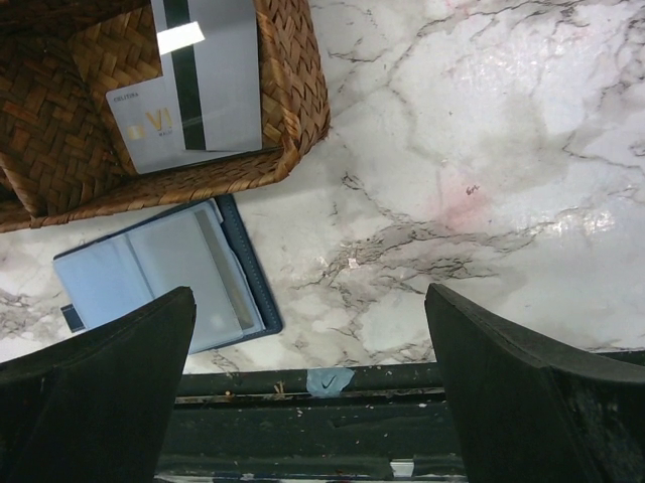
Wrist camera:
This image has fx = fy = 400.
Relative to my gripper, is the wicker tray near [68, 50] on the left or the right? left
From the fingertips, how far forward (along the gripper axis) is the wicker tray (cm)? 16.2
